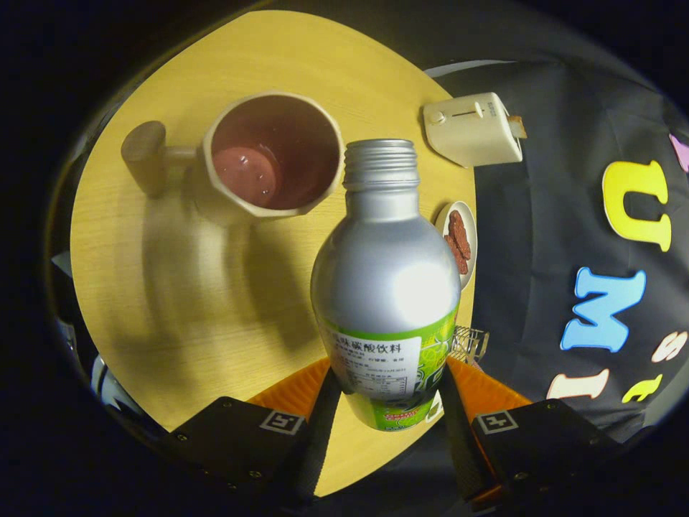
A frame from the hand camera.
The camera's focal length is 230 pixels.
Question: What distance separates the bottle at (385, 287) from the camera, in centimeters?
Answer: That's 7.4 centimeters.

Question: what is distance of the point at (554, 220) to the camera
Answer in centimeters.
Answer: Depth: 48.4 centimeters.

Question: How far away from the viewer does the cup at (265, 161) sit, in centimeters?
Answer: About 21.3 centimeters from the camera.

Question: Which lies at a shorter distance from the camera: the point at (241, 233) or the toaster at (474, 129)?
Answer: The closer one is the point at (241, 233).

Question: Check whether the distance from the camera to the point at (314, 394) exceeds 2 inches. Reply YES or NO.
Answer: YES.

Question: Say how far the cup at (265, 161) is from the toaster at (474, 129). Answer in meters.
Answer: It's about 0.380 meters.

